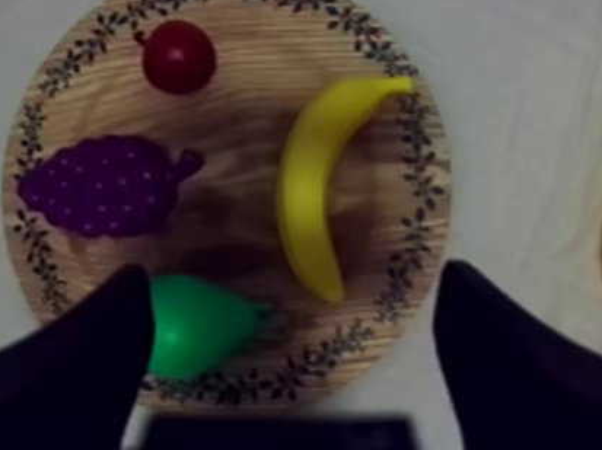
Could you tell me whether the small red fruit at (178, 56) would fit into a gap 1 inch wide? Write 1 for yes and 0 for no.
0

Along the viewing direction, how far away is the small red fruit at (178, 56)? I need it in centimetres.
33.2 centimetres

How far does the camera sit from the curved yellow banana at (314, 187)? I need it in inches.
13.0 inches

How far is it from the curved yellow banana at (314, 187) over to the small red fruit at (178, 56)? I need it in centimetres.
11.4 centimetres

